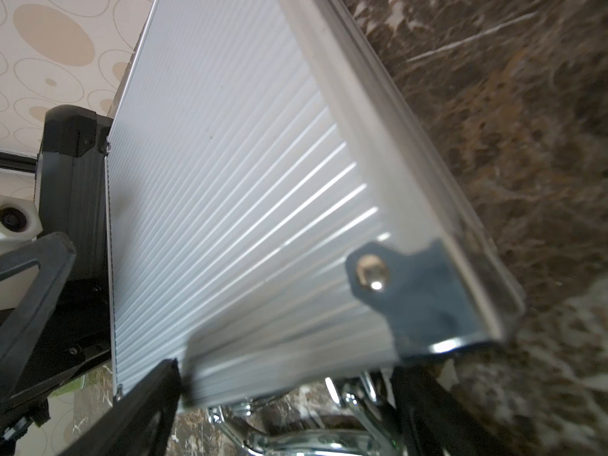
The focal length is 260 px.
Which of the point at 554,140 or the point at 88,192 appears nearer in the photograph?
the point at 554,140

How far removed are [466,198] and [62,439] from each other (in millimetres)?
964

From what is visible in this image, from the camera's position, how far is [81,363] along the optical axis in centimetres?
16.4

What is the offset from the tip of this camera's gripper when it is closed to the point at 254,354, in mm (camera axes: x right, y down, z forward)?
(-11, -9, -6)

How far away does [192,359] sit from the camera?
108 millimetres

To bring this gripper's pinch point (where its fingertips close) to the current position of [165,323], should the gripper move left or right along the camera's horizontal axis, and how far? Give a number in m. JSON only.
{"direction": "left", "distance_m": 0.063}

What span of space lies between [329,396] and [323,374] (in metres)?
0.064

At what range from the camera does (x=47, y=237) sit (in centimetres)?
12.2

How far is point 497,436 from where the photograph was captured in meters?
0.086

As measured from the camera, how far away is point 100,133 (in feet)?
0.776

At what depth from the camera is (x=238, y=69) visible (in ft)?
0.316

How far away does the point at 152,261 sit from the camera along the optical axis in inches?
5.42

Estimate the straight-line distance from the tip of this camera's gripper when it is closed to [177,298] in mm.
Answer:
62

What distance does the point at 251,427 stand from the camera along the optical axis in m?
0.158

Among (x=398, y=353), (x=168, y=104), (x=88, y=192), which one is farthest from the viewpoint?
(x=88, y=192)

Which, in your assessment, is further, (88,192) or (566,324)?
(88,192)

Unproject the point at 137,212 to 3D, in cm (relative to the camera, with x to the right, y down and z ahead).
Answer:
(-10.7, -0.9, 15.6)

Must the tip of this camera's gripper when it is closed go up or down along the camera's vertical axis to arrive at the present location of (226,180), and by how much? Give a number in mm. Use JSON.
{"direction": "up", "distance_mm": 67}

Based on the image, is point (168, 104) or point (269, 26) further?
point (168, 104)

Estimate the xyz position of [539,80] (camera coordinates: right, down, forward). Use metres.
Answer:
(0.073, -0.043, 0.085)

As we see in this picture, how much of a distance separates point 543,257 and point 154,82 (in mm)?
206

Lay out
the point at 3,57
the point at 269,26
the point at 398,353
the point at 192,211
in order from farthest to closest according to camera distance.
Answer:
1. the point at 3,57
2. the point at 192,211
3. the point at 269,26
4. the point at 398,353

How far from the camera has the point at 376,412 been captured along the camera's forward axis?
10.3cm

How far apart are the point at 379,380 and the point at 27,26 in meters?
0.672

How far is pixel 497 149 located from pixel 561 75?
23 mm

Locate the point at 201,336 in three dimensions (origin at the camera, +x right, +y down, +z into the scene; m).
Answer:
(-0.044, 0.043, 0.106)
